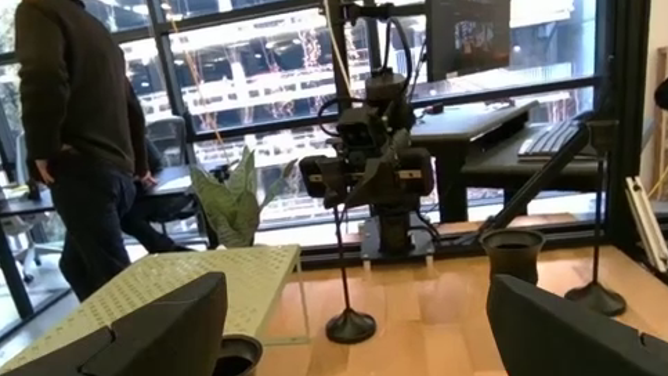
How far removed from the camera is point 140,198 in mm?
1988

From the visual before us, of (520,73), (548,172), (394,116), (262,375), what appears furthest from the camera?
(520,73)

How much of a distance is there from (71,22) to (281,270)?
1.347 metres

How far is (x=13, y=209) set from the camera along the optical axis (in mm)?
2082

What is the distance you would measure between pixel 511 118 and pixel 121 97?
131.3cm

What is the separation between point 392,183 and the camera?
586 millimetres

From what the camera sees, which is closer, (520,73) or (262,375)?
(262,375)

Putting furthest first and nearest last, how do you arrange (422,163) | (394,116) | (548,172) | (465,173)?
(465,173) > (548,172) > (394,116) > (422,163)

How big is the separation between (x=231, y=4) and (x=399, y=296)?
3.032 m

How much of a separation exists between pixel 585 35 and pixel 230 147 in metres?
2.631

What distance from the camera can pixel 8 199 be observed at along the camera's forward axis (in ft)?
7.391

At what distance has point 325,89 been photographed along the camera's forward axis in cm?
332.9

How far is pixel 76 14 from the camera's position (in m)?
1.427

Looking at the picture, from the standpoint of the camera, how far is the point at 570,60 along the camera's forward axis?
3.208 meters

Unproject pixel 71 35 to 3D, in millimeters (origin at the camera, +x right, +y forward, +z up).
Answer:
(-828, 1393, 481)

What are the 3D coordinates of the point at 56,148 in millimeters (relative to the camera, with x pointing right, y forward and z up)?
(-885, 1387, 126)

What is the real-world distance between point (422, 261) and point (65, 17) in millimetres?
1341

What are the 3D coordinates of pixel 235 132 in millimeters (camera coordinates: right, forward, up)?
(-753, 3423, 425)

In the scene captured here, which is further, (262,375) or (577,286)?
(577,286)

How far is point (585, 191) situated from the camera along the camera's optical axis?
3.243 feet

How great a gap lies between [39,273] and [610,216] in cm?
383.1

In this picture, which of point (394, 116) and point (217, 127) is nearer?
point (394, 116)

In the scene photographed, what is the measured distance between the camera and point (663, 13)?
9.236ft
